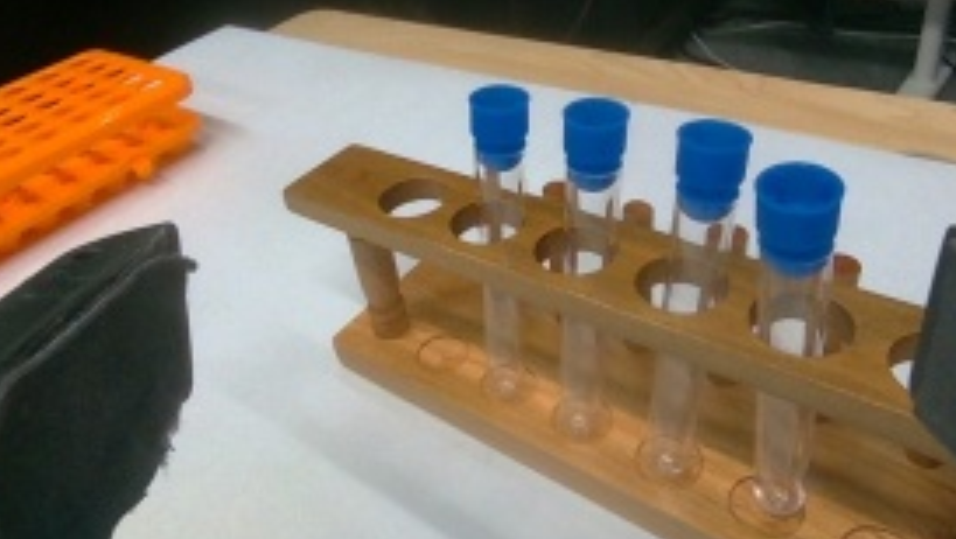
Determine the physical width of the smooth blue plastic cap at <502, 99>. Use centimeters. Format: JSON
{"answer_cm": 1.5}
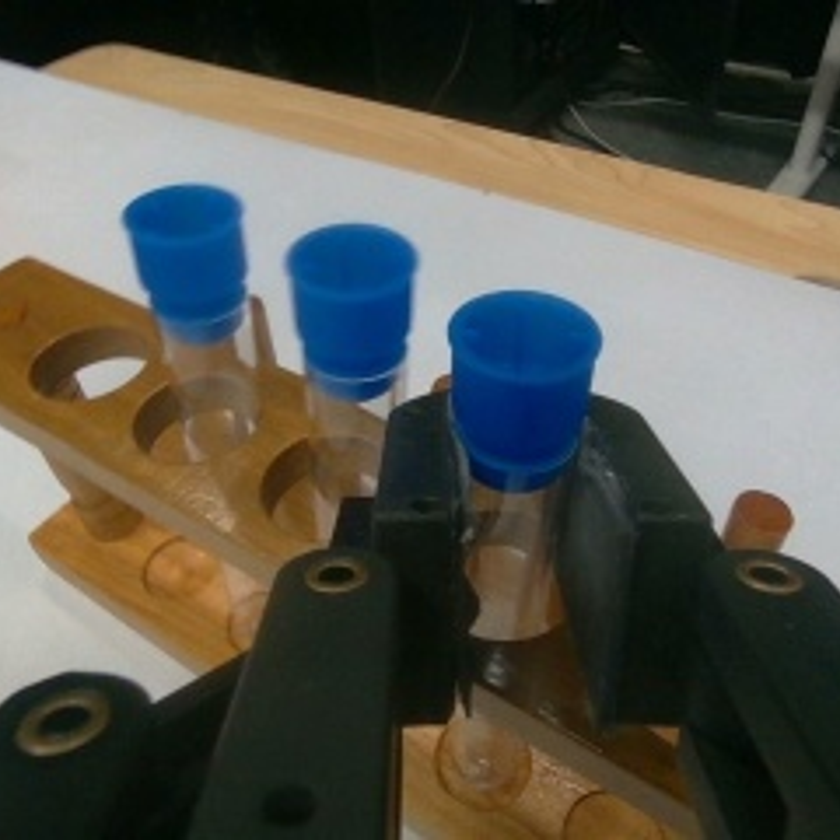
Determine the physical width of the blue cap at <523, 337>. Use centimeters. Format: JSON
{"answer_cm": 1.2}
